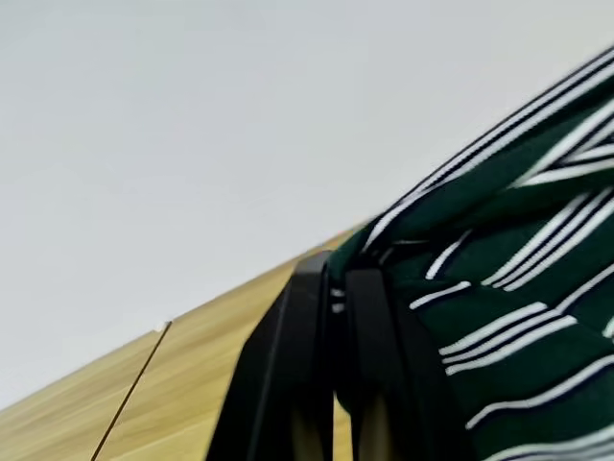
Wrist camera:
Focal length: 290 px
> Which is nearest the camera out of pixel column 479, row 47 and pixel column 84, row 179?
Closer: pixel column 479, row 47
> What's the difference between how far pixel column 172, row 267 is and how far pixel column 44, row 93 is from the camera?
Close to 153 mm.
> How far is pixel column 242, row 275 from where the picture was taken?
612 mm or so.
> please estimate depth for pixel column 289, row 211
Looks like 545 mm.
